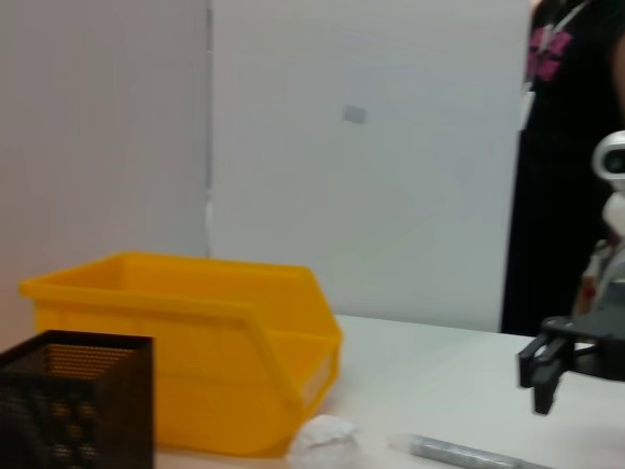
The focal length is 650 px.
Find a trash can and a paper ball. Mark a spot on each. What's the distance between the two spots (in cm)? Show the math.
Trash can: at (194, 344), depth ≈ 46.5 cm
Paper ball: at (320, 450), depth ≈ 43.6 cm
Offset across the image ≈ 11.2 cm
Depth offset = 46.5 − 43.6 = 2.9 cm
Total distance = √(offset across the image² + depth offset²) = √(11.2² + 2.9²) = 11.6 cm
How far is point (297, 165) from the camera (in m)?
0.863
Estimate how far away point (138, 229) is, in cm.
74.8
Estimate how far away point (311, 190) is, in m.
0.865
